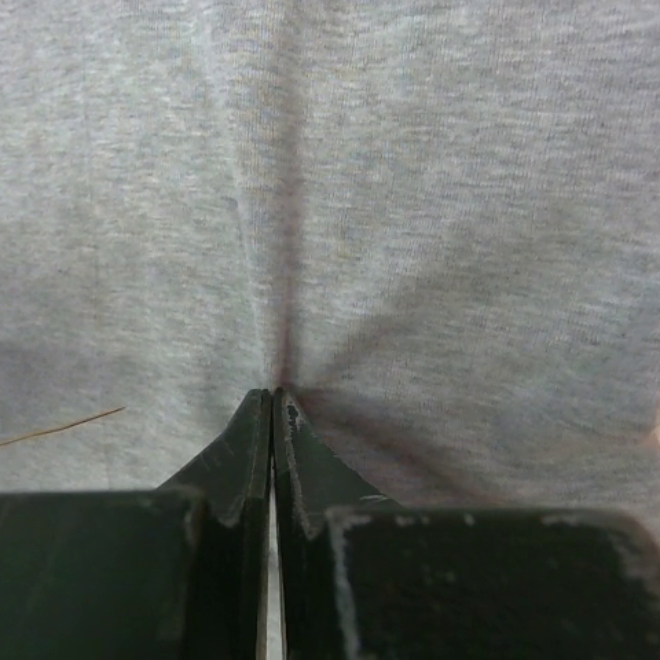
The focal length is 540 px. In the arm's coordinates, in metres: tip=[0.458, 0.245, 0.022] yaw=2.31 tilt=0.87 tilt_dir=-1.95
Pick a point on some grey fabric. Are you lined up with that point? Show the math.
Grey fabric: pixel (420, 213)
Where the gripper would land if lowered vertically: (278, 401)
Error right in the image ≈ 0.038 m
Error up in the image ≈ 0.049 m
Image right, in the arm's axes = (cos(yaw), sin(yaw)) = (cos(2.31), sin(2.31)) = (-0.674, 0.739)
Image up, in the arm's axes = (-sin(yaw), cos(yaw)) = (-0.739, -0.674)
Move = error right × image right + error up × image up = 0.038 × (-0.674, 0.739) + 0.049 × (-0.739, -0.674) = (-0.062, -0.005) m
Target = tip + move = (0.458, 0.245) + (-0.062, -0.005) = (0.396, 0.240) m
Length of the move = √((-0.062)² + (-0.005)²) = 0.062 m
Lined up (within 0.02 m)? 0.062 ≥ 0.02, so no
